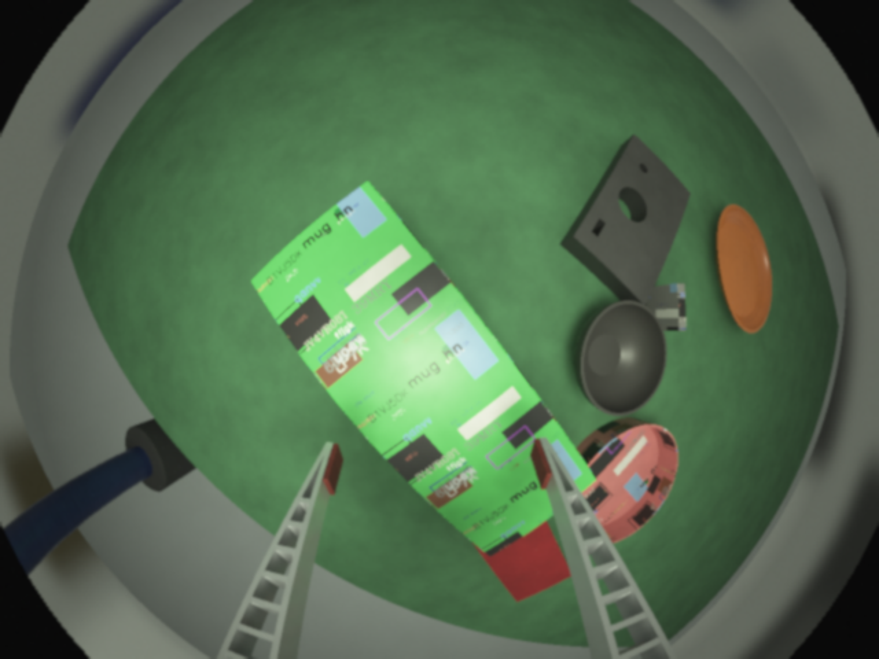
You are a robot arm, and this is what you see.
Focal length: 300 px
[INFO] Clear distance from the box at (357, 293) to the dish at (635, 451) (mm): 22
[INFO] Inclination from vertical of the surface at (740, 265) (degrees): 90
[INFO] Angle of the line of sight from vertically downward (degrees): 3
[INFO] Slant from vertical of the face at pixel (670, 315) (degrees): 0
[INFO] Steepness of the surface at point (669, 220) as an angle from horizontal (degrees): 0
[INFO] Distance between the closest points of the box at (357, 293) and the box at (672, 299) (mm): 141
